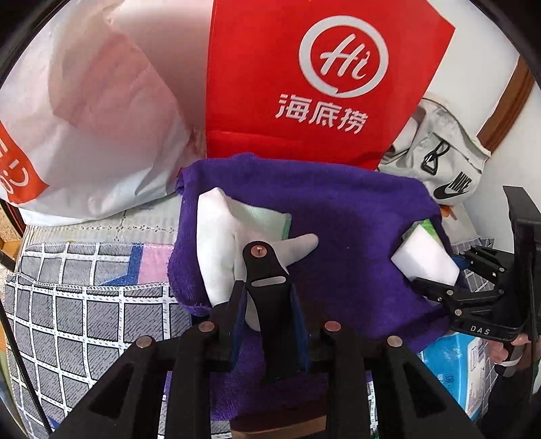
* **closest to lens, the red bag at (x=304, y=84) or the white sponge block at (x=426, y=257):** The red bag
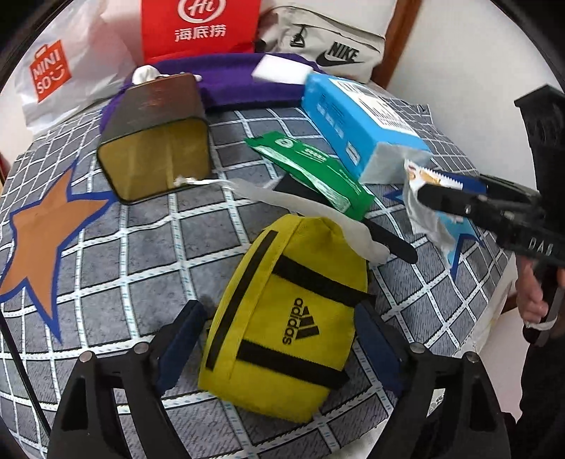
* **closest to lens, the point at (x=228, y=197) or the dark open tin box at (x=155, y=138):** The dark open tin box at (x=155, y=138)
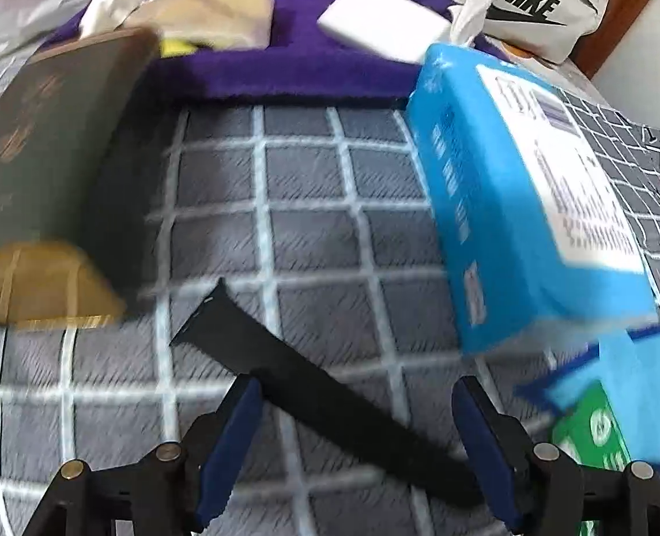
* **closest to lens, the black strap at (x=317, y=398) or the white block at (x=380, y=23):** The black strap
